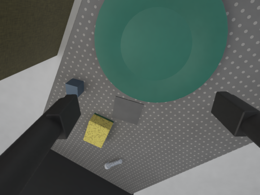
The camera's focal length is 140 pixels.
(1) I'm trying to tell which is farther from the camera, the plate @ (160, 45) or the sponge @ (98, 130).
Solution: The sponge
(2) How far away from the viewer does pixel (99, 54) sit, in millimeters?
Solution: Around 307 millimeters
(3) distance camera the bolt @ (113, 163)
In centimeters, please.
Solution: Around 54.2 centimeters
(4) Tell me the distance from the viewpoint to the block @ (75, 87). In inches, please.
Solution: Around 13.9 inches
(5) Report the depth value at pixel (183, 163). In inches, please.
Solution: Around 18.7 inches
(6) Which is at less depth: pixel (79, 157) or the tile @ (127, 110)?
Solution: The tile @ (127, 110)
